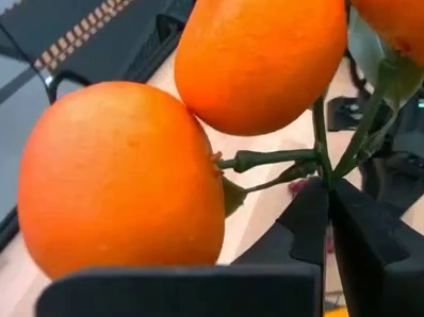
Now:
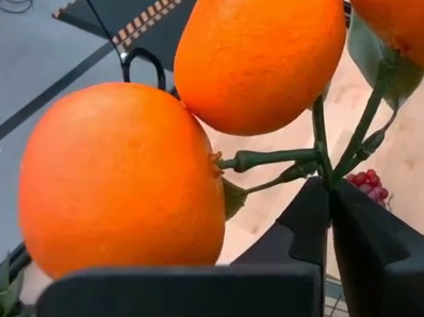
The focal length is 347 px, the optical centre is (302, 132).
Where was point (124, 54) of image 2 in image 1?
[49, 79]
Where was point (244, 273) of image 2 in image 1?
on the gripper
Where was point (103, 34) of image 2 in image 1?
[23, 59]
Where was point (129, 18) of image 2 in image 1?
[51, 41]
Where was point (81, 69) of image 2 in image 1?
out of view
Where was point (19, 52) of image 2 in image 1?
out of view
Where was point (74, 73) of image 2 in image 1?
out of view
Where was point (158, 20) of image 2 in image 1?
[85, 41]
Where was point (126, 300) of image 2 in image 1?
on the gripper
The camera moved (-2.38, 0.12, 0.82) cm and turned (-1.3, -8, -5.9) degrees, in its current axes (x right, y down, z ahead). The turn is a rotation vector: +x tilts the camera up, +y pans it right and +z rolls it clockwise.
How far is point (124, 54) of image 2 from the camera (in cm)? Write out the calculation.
Same point in image 1: (49, 79)
Lens distortion: small
Corrected for the turn = (49, 79) rotated by (1.3, 8, 5.9) degrees = (122, 54)
Parallax in x = 122 - 124 = -2 px, too small to triangulate
Estimated depth ≈ 185.1 cm
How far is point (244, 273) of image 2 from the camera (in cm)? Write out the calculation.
Same point in image 1: it moves with the camera, so can't triangulate
Estimated depth ≈ 3.5 cm
